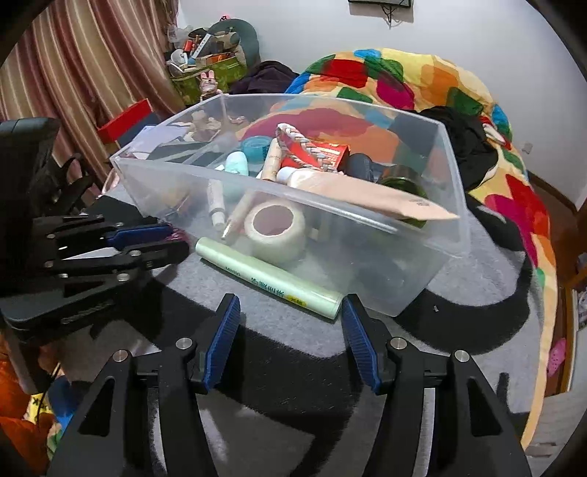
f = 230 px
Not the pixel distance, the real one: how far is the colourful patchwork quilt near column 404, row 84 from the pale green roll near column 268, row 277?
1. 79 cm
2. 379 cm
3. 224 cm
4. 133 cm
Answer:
1
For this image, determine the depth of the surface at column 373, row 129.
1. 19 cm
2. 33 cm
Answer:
1
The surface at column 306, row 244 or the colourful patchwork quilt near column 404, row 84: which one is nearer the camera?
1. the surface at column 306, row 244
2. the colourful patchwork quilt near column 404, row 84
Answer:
1
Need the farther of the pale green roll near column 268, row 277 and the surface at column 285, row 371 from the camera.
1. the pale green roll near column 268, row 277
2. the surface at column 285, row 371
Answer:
1
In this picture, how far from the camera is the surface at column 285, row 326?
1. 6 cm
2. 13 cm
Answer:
2
